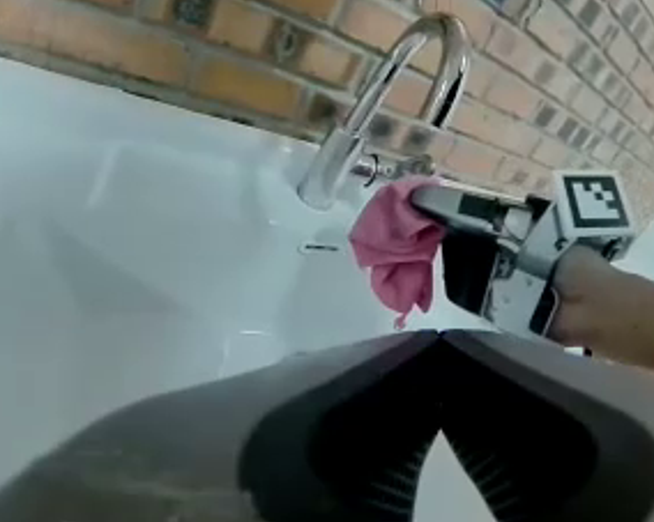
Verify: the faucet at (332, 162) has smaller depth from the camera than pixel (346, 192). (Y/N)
Y
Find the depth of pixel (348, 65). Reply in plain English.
The depth of pixel (348, 65) is 0.362 m.
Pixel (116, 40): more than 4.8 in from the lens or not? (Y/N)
Y
